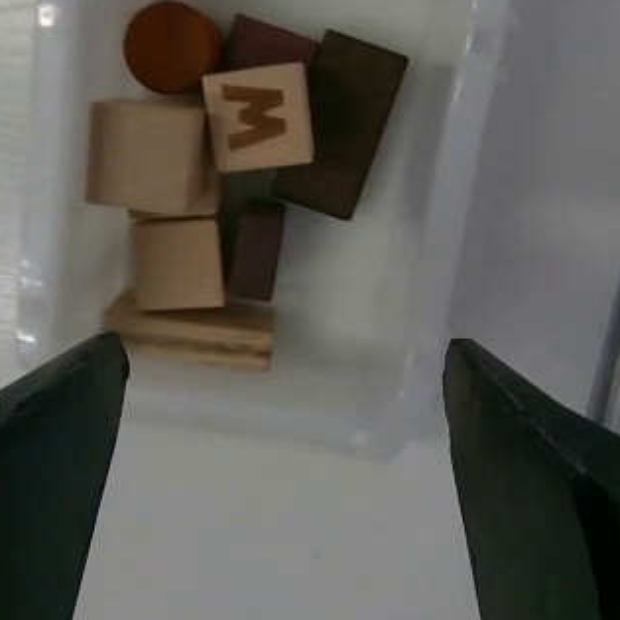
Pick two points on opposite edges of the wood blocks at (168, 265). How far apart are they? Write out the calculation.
Physical size: about 2.9 cm
Edges: (135, 267), (221, 262)
Size in the image = sqrt((221 - 135)^2 + (267 - 262)^2) = 86 px
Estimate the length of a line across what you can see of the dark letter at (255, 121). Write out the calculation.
Physical size: about 1.6 cm
Edges: (251, 88), (258, 142)
Size in the image = sqrt((258 - 251)^2 + (142 - 88)^2) = 54 px
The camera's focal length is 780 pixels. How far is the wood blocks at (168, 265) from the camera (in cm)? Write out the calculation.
Distance from the camera = focal length * physical size / size in the image = 780 * 2.9 / 86 = 26.3 cm
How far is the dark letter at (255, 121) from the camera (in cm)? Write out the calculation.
Distance from the camera = focal length * physical size / size in the image = 780 * 1.6 / 54 = 23.1 cm
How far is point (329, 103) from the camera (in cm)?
26.2
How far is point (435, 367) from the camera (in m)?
0.30
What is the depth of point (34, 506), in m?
0.10
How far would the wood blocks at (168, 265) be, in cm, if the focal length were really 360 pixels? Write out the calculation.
Distance from the camera = focal length * physical size / size in the image = 360 * 2.9 / 86 = 12.1 cm
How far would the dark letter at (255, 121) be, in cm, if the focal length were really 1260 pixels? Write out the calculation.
Distance from the camera = focal length * physical size / size in the image = 1260 * 1.6 / 54 = 37.3 cm
